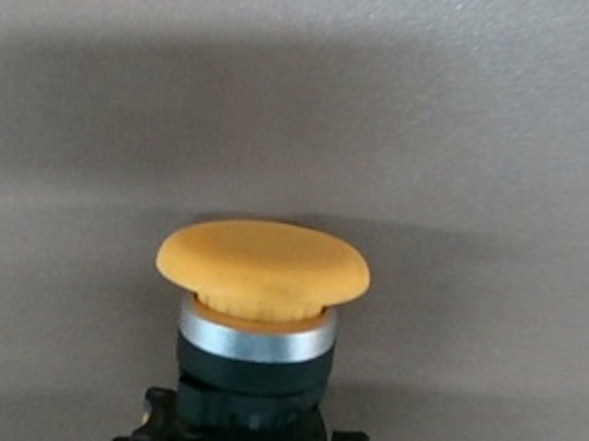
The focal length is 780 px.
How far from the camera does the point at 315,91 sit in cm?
16.4

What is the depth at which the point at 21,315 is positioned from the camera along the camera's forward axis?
176mm

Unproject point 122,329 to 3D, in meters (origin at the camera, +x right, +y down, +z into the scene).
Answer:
(-0.039, 0.024, 0.176)

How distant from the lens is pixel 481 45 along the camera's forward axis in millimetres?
162

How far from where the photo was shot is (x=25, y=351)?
0.584 feet

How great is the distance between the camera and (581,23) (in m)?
0.160

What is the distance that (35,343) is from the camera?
177 mm

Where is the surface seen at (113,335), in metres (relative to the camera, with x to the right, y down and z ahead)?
(-0.041, 0.026, 0.177)

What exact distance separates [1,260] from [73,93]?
41mm

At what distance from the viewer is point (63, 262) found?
0.569ft

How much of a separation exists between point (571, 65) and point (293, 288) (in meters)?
0.076

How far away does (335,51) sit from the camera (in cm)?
16.3

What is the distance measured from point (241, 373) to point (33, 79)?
7.8 cm

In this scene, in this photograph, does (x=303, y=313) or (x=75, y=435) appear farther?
(x=75, y=435)

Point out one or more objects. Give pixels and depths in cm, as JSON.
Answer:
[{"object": "orange cap", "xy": [261, 266], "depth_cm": 14.3}]

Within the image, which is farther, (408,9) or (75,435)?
(75,435)
